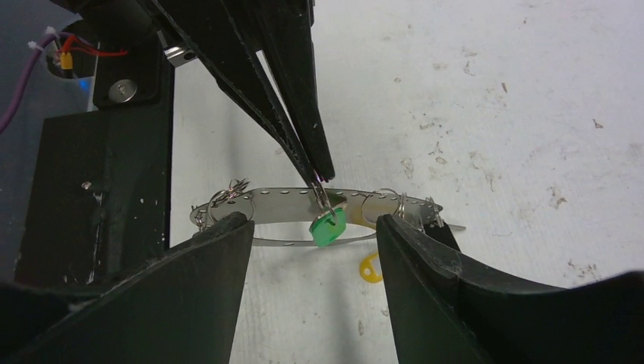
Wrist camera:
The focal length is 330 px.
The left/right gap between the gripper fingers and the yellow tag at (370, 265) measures 1.8in to the right.
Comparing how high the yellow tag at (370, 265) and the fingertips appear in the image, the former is lower.
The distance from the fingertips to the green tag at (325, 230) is 1.1in.
